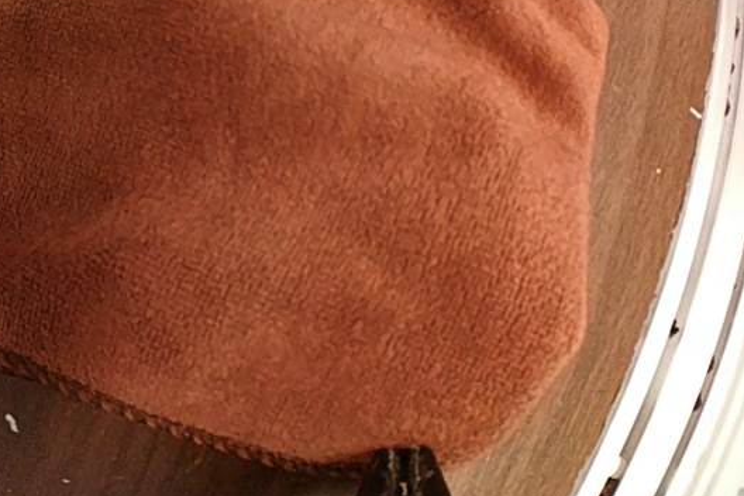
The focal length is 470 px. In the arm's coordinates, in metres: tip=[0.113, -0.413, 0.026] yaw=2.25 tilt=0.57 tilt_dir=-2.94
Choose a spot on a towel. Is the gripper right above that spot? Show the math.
Towel: pixel (265, 119)
Where the gripper would land: (383, 442)
Error right in the picture ≈ -0.029 m
Error up in the picture ≈ 0.076 m
Picture right, in the arm's axes = (cos(yaw), sin(yaw)) = (cos(2.25), sin(2.25)) = (-0.628, 0.778)
Picture up, in the arm's axes = (-sin(yaw), cos(yaw)) = (-0.778, -0.628)
Move = error right × picture right + error up × picture up = -0.029 × (-0.628, 0.778) + 0.076 × (-0.778, -0.628) = (-0.041, -0.070) m
Target = tip + move = (0.113, -0.413) + (-0.041, -0.070) = (0.072, -0.483) m
Length of the move = √((-0.041)² + (-0.070)²) = 0.081 m
Lined up (within 0.02 m)? 0.081 ≥ 0.02, so no
